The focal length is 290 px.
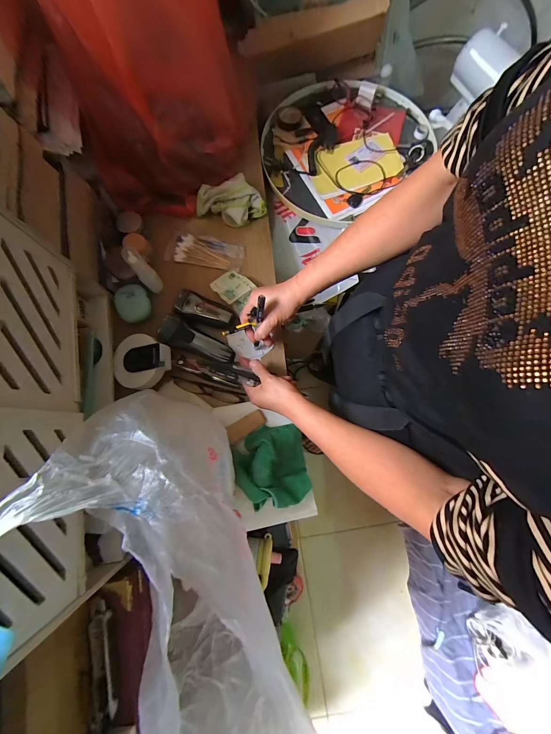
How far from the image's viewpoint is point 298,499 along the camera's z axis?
0.467 m

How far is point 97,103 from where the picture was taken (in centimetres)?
46.5

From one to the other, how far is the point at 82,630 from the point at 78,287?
51.4 cm

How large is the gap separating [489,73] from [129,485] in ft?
4.279

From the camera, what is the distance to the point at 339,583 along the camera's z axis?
1.205 meters

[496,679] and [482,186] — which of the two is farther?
[496,679]

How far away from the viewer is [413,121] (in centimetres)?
67.3

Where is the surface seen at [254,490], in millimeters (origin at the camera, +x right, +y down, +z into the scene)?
(-32, 190, 442)

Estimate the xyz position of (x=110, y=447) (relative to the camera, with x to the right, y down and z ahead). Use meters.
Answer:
(-0.171, 0.084, 0.299)

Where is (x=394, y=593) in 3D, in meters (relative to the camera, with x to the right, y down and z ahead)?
(0.497, 0.948, 1.207)

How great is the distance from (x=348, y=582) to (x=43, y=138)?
1.622 m

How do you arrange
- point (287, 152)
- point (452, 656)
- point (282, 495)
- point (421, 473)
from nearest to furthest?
point (421, 473) → point (282, 495) → point (287, 152) → point (452, 656)

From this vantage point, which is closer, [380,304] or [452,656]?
[380,304]

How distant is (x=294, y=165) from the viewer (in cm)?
65.9

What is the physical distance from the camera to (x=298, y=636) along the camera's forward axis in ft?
3.734

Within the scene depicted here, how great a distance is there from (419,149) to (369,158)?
10.9 cm

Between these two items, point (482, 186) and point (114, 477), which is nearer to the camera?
point (482, 186)

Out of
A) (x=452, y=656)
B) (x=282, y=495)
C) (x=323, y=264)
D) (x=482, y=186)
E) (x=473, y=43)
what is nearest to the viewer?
(x=482, y=186)

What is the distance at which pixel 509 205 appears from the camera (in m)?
0.159

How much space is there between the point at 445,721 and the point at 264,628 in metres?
1.238

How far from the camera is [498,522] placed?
0.220m

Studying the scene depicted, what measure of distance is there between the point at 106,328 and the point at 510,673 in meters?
1.361

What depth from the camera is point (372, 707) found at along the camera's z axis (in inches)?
42.64
